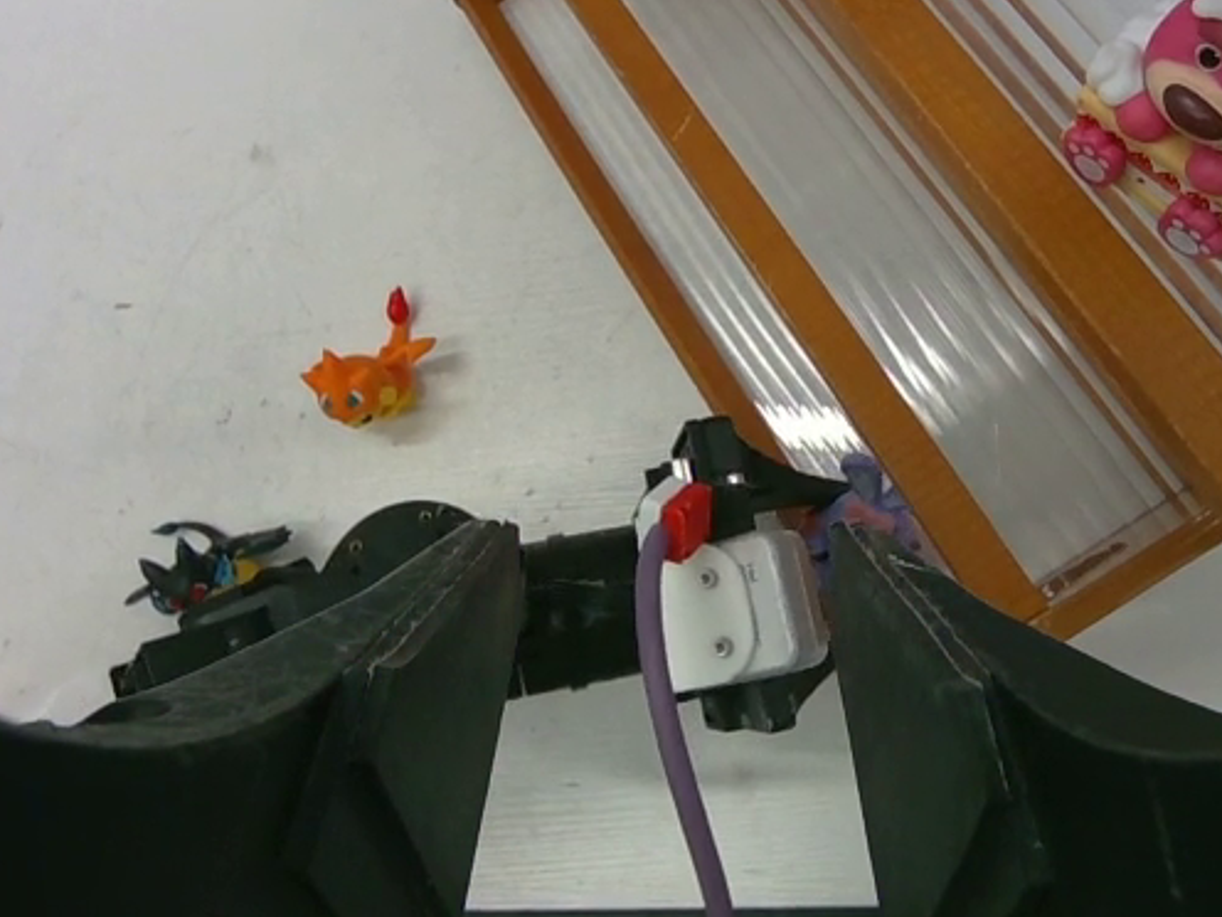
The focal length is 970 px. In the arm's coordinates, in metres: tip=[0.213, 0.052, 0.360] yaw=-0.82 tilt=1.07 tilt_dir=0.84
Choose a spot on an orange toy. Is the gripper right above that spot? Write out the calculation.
Orange toy: at (363, 390)
Going straight down, the gripper lands at: (742, 503)
Offset right in the picture ~ -0.211 m
Offset up in the picture ~ 0.066 m
Picture right, in the arm's axes = (cos(yaw), sin(yaw)) = (cos(-0.82), sin(-0.82)) = (0.682, -0.731)
Picture up, in the arm's axes = (-sin(yaw), cos(yaw)) = (0.731, 0.682)
Move = offset right * picture right + offset up * picture up = -0.211 * (0.682, -0.731) + 0.066 * (0.731, 0.682) = (-0.096, 0.199) m
Goal = tip + move = (0.213, 0.052) + (-0.096, 0.199) = (0.117, 0.251) m
Length of the move = sqrt((-0.096)**2 + 0.199**2) = 0.221 m
Lined up (within 0.02 m)? 0.221 >= 0.02, so no
